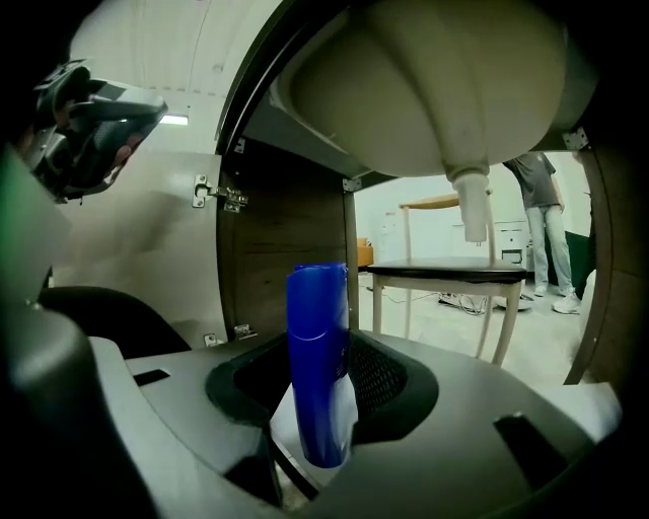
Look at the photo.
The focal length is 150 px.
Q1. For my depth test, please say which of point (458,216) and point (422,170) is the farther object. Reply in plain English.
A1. Comparing how far point (458,216) and point (422,170) are from the camera, the farther is point (458,216).

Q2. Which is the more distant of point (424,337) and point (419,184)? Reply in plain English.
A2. Of the pair point (424,337) and point (419,184), the one farther out is point (419,184).

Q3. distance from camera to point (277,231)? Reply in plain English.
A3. From the viewpoint of this photo, point (277,231) is 33.1 cm away.

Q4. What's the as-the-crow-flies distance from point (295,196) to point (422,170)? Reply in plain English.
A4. Point (295,196) and point (422,170) are 28.4 cm apart.

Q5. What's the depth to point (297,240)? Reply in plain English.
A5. Along the camera's viewing axis, point (297,240) is 37.0 cm out.

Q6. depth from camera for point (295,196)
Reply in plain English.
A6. Along the camera's viewing axis, point (295,196) is 36.6 cm out.

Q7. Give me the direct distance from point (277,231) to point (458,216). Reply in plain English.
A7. From point (277,231) to point (458,216) it is 278.1 cm.

